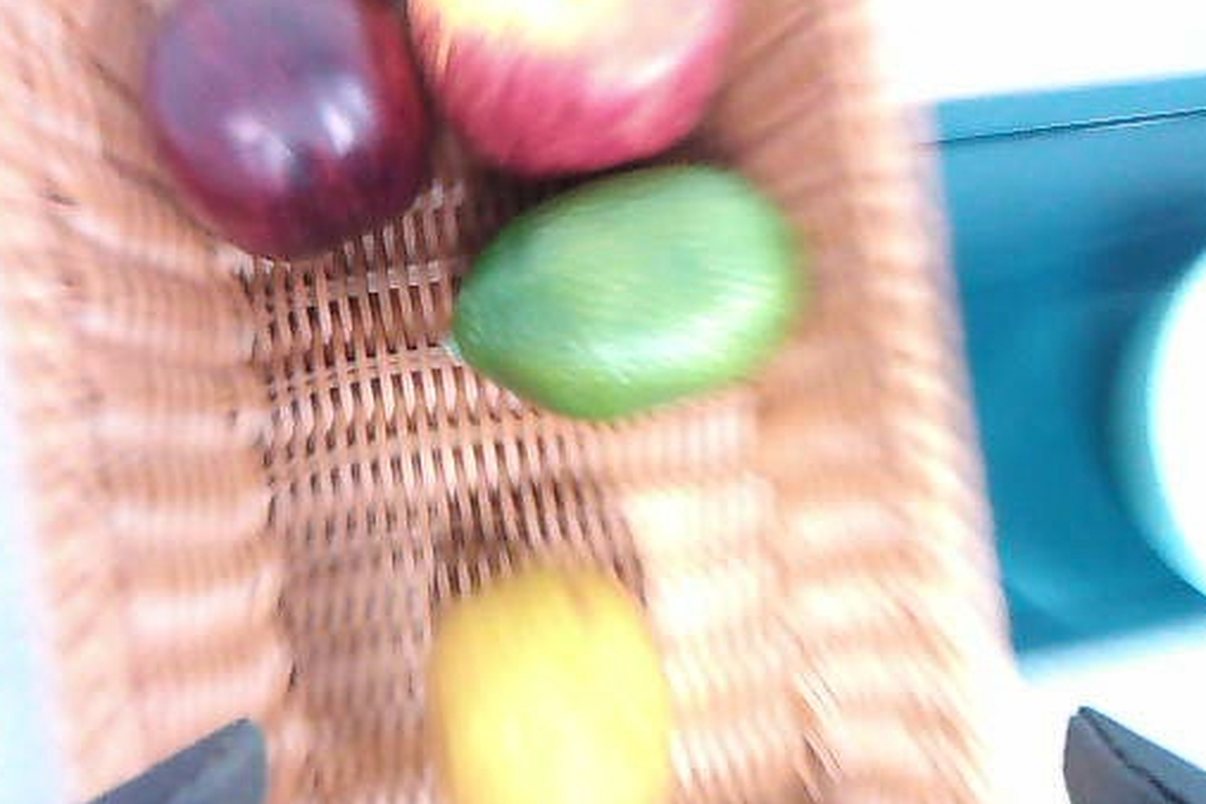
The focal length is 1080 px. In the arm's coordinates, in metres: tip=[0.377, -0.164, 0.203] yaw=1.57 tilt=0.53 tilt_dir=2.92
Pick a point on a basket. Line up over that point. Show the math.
Basket: pixel (743, 710)
Spot straight below the gripper: (607, 702)
Error right in the image ≈ 0.041 m
Error up in the image ≈ -0.005 m
Image right, in the arm's axes = (cos(yaw), sin(yaw)) = (cos(1.57), sin(1.57)) = (0.001, 1.000)
Image up, in the arm's axes = (-sin(yaw), cos(yaw)) = (-1.000, 0.001)
Move = error right × image right + error up × image up = 0.041 × (0.001, 1.000) + (-0.005) × (-1.000, 0.001) = (0.005, 0.041) m
New position = tip + move = (0.377, -0.164) + (0.005, 0.041) = (0.382, -0.123) m
Length of the move = √(0.005² + 0.041²) = 0.041 m
Lined up before moving (within 0.02 m)? 0.041 ≥ 0.02, so no
